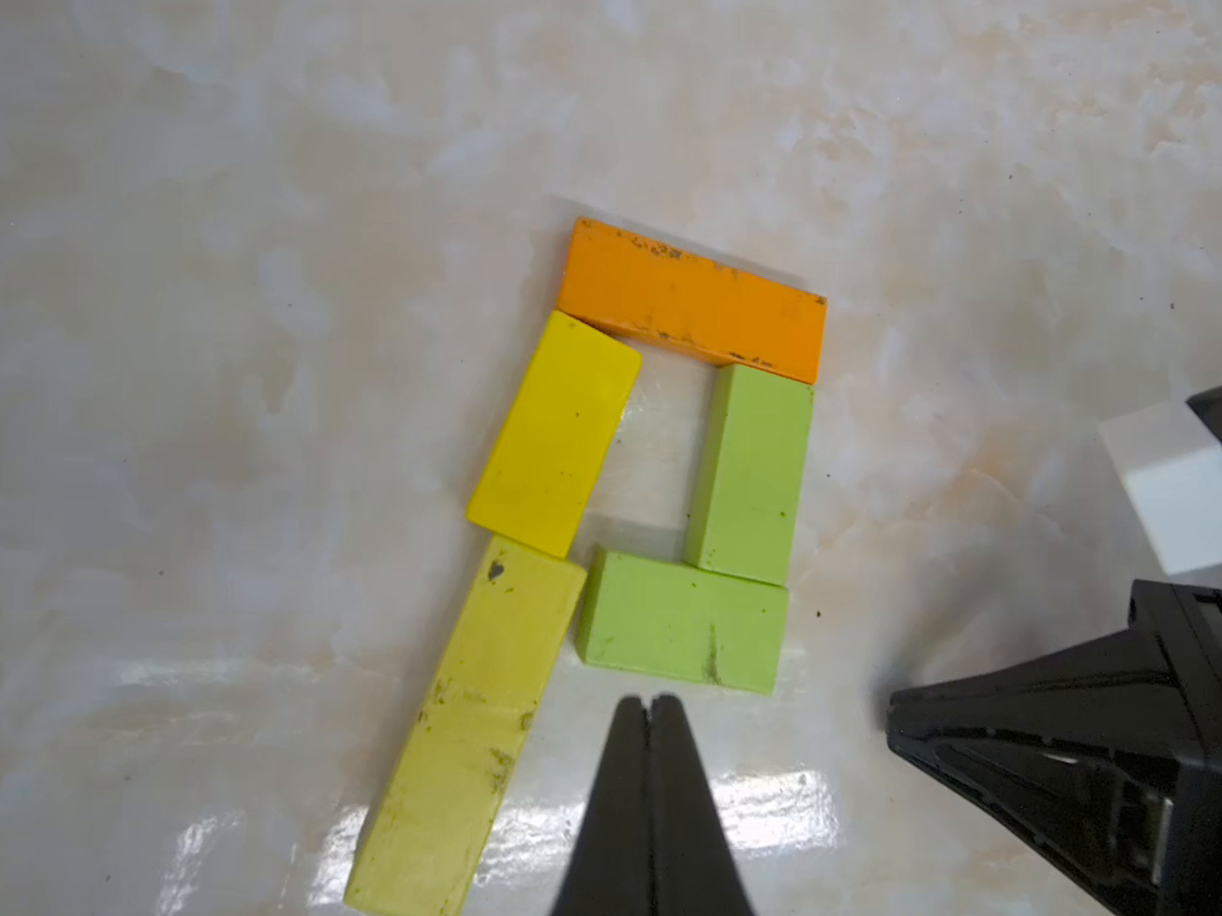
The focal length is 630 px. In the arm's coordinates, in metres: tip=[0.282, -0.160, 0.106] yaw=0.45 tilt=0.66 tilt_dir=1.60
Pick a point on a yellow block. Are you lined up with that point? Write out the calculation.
Yellow block: at (446, 792)
Where the gripper would land if it went straight down: (562, 612)
Gap right in the image ≈ -0.029 m
Gap up in the image ≈ -0.040 m
Image right, in the arm's axes = (cos(yaw), sin(yaw)) = (cos(0.45), sin(0.45)) = (0.900, 0.435)
Image up, in the arm's axes = (-sin(yaw), cos(yaw)) = (-0.435, 0.900)
Move = gap right × image right + gap up × image up = -0.029 × (0.900, 0.435) + (-0.040) × (-0.435, 0.900) = (-0.009, -0.049) m
Goal = tip + move = (0.282, -0.160) + (-0.009, -0.049) = (0.273, -0.209) m
Length of the move = √((-0.009)² + (-0.049)²) = 0.050 m
Lined up (within 0.02 m)? 0.050 ≥ 0.02, so no
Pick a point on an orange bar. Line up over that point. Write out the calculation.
Orange bar: at (645, 290)
Where the gripper would land if it went straight down: (562, 612)
Gap right in the image ≈ 0.024 m
Gap up in the image ≈ 0.087 m
Image right, in the arm's axes = (cos(yaw), sin(yaw)) = (cos(0.45), sin(0.45)) = (0.900, 0.435)
Image up, in the arm's axes = (-sin(yaw), cos(yaw)) = (-0.435, 0.900)
Move = gap right × image right + gap up × image up = 0.024 × (0.900, 0.435) + 0.087 × (-0.435, 0.900) = (-0.016, 0.089) m
Goal = tip + move = (0.282, -0.160) + (-0.016, 0.089) = (0.266, -0.071) m
Length of the move = √((-0.016)² + 0.089²) = 0.090 m
Lined up before moving (within 0.02 m)? 0.090 ≥ 0.02, so no
